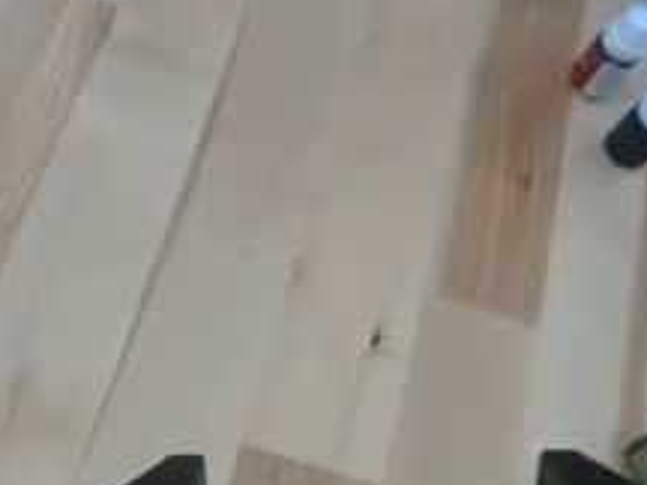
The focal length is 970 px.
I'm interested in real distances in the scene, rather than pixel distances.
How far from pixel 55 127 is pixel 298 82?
3.61 inches

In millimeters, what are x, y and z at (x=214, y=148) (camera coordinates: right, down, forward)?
(-39, -32, 344)

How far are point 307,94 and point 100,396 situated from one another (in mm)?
141

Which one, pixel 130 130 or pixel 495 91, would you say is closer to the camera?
pixel 130 130

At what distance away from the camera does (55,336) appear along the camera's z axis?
0.968ft

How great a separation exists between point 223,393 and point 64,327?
0.053m

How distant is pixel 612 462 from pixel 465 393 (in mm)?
56

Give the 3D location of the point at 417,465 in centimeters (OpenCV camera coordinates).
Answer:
(3.0, 7.2, 30.7)

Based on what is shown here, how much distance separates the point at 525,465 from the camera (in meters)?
0.318

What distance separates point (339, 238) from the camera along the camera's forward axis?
1.116 feet

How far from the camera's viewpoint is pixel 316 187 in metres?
0.348

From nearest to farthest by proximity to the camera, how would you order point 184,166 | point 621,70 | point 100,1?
1. point 184,166
2. point 100,1
3. point 621,70

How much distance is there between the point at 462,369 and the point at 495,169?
0.281 ft

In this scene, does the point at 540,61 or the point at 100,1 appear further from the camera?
the point at 540,61

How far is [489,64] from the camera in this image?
39.9cm

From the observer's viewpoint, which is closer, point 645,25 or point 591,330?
point 591,330

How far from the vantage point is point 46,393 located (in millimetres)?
286

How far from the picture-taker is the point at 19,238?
12.10 inches

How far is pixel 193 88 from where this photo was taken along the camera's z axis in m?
0.353

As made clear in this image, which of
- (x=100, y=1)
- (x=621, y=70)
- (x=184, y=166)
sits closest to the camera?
(x=184, y=166)

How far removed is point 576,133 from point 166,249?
0.176 meters

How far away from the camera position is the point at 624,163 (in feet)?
1.282

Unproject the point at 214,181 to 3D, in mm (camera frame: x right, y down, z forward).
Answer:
(-38, -21, 338)
